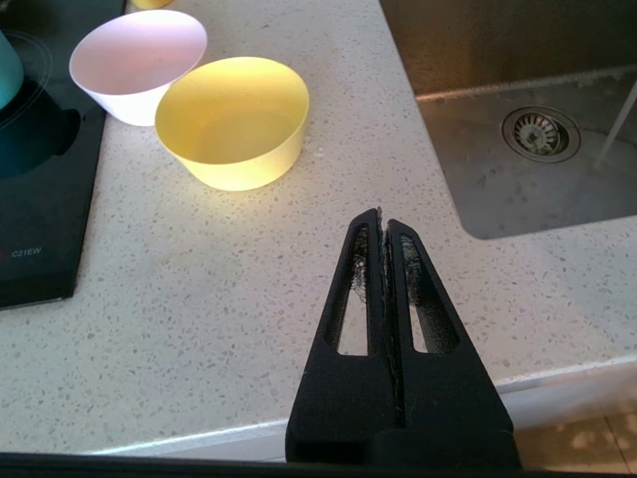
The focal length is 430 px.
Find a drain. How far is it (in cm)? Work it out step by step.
Position in the image: (541, 135)
Endpoints: (503, 135), (579, 135)
Size in pixels = 579 − 503 = 76 px
Physical size ≈ 11.4 cm
Distance from the camera = focal length × physical size / size in pixels = 430 × 11.4 / 76 = 64.5 cm
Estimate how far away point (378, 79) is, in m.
0.419
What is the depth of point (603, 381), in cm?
30.3
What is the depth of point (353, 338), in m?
0.281
